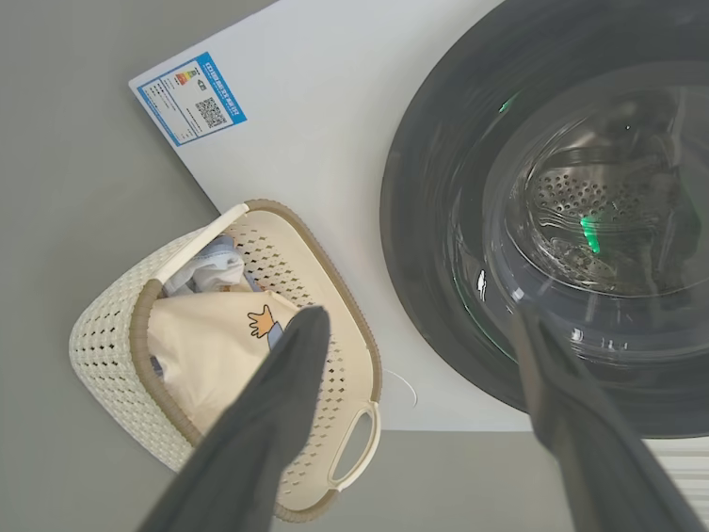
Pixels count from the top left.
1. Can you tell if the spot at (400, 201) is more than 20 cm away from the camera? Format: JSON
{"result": true}
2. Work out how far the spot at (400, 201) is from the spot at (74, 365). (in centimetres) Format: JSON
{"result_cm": 29.0}
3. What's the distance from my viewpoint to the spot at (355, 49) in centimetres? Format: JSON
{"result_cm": 35.8}
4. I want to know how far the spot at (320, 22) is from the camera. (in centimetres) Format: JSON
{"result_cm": 35.3}
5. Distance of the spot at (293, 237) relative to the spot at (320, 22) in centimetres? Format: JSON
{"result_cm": 21.3}
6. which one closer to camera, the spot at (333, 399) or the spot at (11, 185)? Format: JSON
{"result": "spot at (11, 185)"}
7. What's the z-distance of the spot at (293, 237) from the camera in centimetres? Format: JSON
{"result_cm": 49.1}
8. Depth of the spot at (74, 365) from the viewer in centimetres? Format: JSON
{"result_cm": 40.7}
